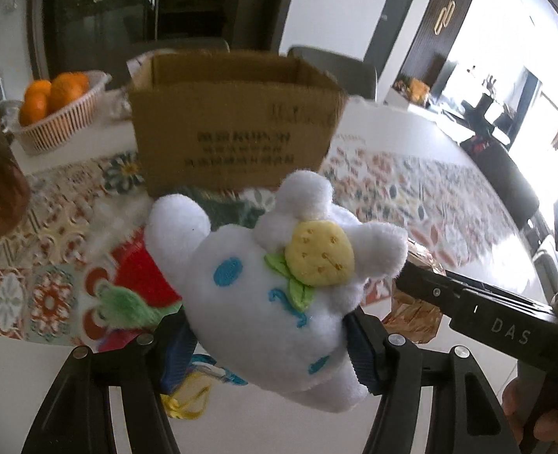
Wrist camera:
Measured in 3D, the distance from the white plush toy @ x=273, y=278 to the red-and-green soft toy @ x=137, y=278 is 5.6 inches.
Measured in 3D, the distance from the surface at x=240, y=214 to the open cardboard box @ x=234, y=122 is 3.8 inches.
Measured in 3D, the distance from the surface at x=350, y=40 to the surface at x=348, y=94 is 35.1 inches.
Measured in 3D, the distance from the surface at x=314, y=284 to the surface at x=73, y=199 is 13.8 inches.
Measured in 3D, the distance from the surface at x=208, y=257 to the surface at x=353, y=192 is 12.7 inches.
